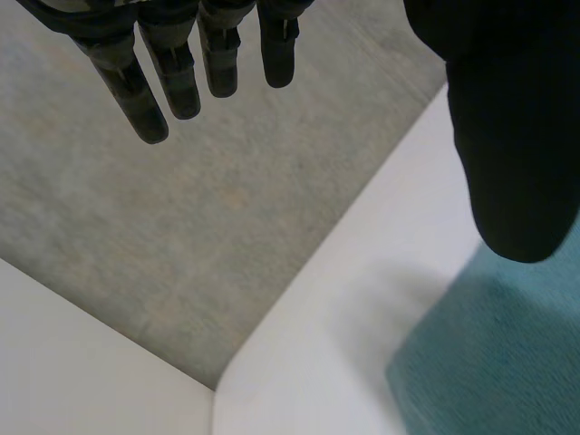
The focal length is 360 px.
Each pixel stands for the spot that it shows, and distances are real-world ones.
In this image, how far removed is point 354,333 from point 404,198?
17.5 centimetres

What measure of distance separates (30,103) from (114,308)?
0.30 meters

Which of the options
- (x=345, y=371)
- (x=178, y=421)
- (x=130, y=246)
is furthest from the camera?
(x=130, y=246)

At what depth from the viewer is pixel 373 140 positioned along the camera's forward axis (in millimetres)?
551

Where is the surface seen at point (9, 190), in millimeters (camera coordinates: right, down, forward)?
(-379, -40, 475)

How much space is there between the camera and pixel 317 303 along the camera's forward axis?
428mm

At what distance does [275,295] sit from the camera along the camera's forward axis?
552 mm

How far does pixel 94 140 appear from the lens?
0.48 meters

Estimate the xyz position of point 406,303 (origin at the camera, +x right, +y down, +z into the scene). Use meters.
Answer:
(0.095, 0.068, 0.291)

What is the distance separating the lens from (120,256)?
50.9cm

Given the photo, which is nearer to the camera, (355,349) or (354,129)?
(355,349)

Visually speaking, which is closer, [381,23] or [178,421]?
[178,421]

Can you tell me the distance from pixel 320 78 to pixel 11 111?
1.384 feet

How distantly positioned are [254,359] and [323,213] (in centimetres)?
23.4

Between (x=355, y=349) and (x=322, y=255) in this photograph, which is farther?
(x=322, y=255)

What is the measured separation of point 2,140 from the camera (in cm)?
46.7

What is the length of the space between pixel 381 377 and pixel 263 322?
307 mm

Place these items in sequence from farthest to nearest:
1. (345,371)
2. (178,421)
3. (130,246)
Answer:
(130,246), (178,421), (345,371)

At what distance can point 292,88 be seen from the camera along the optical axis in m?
0.52

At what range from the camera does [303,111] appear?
0.53 metres

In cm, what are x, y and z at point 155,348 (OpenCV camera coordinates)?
(-20.3, 19.2, 53.0)

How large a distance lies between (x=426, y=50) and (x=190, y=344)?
58.2 cm

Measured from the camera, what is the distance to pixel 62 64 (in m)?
0.47
